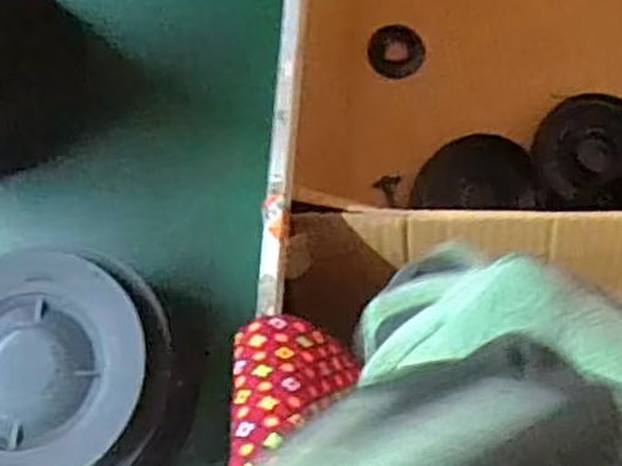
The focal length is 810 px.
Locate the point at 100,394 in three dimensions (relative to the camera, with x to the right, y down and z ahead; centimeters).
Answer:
(-9.2, 7.2, 36.8)

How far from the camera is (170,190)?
458mm

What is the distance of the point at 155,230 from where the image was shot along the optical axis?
1.478ft

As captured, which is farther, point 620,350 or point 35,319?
point 35,319

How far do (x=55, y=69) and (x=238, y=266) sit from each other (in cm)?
15.1

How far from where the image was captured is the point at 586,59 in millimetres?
888

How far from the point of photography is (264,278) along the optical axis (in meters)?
0.435

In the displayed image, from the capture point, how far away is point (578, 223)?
0.456m

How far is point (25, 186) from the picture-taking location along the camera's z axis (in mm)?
465

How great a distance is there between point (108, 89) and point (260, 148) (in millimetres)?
93

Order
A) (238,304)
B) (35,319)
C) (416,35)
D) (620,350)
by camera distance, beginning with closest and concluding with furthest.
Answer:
(620,350) → (35,319) → (238,304) → (416,35)

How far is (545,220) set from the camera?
45.6cm

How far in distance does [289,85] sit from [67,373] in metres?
0.198

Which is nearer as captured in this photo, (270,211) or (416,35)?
(270,211)

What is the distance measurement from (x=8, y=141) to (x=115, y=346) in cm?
15.5

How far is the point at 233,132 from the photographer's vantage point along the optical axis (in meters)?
0.463

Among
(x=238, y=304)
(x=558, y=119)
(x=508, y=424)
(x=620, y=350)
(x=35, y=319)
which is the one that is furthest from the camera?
(x=558, y=119)

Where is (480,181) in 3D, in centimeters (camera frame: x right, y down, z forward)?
(17.0, -5.2, 79.9)

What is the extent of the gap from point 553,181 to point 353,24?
0.295 m

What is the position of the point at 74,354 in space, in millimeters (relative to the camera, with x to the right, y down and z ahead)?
(-105, 55, 376)

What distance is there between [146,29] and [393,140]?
0.413 metres

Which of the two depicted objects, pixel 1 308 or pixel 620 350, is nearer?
pixel 620 350

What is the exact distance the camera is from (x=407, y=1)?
91.4 centimetres
